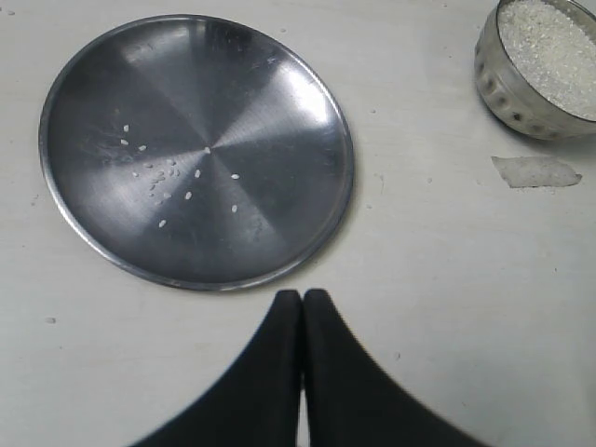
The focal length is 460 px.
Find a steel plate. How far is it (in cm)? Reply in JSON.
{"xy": [271, 112], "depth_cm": 33.2}
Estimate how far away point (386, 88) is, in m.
0.386
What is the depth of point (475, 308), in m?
0.323
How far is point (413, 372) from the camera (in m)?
0.291
